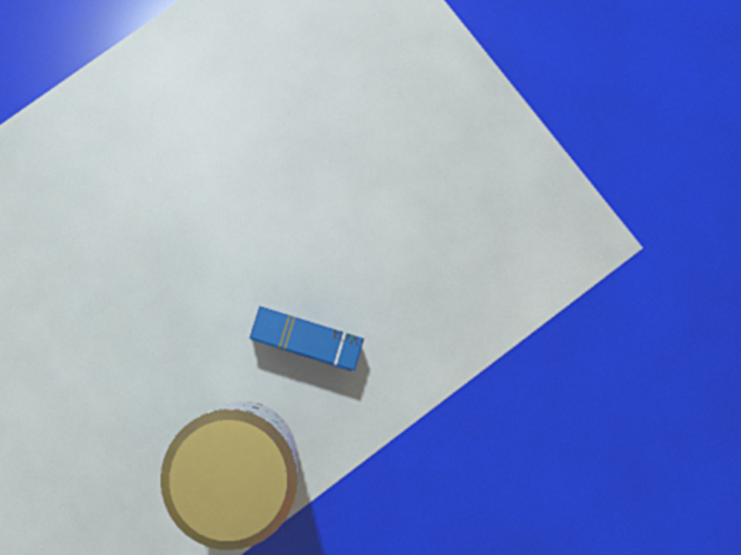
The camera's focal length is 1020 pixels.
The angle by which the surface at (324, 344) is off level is 0°.
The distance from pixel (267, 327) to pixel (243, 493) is 12.1 centimeters.
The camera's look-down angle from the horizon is 83°.
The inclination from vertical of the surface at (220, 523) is 90°.
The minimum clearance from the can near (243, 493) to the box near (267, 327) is 2.9 centimeters.
